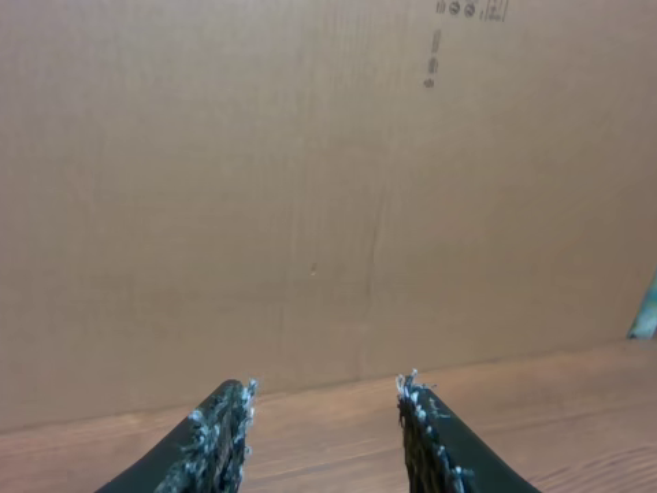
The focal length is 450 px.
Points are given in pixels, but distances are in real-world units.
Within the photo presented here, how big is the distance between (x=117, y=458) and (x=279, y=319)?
29.6cm

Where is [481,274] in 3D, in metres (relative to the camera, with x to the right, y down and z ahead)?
(0.277, 0.051, 0.804)

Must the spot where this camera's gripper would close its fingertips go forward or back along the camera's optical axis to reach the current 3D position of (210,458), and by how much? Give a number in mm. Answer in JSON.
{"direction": "back", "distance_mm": 26}

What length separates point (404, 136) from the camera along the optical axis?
66.1 cm

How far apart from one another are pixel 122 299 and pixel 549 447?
26.95 inches

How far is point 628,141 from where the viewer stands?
786mm

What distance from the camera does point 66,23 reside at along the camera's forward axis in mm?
490

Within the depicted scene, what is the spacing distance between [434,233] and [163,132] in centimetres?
44.2

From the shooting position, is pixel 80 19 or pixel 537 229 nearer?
pixel 80 19

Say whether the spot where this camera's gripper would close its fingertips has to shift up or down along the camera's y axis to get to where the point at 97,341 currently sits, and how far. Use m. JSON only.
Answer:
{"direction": "down", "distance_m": 0.102}

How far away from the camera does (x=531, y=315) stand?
0.883 m

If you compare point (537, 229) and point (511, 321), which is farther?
point (511, 321)

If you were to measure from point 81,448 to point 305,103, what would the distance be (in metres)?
0.573

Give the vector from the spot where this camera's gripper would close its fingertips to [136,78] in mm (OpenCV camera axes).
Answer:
(-229, -234, 434)

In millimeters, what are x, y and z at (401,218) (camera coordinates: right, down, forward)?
(117, -45, 710)

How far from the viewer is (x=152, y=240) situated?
23.86 inches

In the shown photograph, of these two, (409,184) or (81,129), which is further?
(409,184)

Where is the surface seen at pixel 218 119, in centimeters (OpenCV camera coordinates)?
(-14.2, -16.3, 57.4)

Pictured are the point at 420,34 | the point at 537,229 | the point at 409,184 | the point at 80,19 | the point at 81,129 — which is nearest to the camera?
the point at 80,19

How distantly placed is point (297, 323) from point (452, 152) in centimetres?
36.7

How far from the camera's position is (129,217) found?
586mm

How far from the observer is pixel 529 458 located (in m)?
0.667

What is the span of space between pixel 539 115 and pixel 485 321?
38.2 centimetres

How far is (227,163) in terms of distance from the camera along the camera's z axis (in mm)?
599

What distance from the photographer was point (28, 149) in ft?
1.717

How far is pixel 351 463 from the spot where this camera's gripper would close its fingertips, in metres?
0.609

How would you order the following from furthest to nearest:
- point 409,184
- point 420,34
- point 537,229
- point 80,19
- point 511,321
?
point 511,321 → point 537,229 → point 409,184 → point 420,34 → point 80,19
